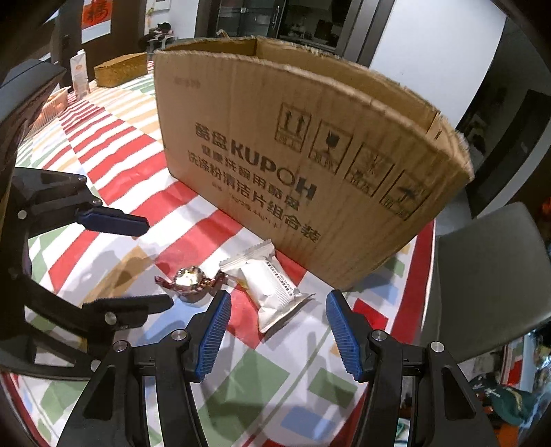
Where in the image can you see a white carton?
(79,74)

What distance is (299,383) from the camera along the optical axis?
0.441 ft

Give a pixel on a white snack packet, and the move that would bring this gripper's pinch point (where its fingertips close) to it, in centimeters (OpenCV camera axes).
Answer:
[272, 289], offset (-0.5, 0.0, 1.7)

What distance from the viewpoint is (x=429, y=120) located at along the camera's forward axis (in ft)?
0.478

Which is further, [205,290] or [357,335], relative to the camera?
[205,290]

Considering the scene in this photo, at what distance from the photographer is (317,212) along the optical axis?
5.06 inches

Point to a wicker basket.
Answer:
(121,70)

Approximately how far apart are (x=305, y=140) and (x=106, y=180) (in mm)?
263

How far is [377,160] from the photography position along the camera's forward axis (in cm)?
8.2

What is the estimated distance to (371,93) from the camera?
164mm

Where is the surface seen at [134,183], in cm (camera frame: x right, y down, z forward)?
(-17.3, -6.4, 20.8)

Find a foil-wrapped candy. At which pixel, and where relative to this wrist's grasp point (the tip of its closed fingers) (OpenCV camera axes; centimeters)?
(187, 280), offset (-7.0, -0.3, 1.9)

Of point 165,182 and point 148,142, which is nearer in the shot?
point 165,182

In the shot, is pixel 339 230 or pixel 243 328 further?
pixel 243 328

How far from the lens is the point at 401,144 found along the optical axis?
71mm

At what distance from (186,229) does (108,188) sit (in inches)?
5.29

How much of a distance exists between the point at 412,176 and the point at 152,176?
0.846 ft

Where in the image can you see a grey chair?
(482,275)

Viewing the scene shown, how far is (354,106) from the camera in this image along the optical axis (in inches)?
2.81

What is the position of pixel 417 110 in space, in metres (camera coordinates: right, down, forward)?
(0.136, -0.124, 0.147)

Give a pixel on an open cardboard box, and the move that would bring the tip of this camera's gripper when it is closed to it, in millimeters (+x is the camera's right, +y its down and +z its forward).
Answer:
[310, 171], offset (16, -71, -20)

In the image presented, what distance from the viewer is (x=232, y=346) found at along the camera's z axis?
0.468 ft
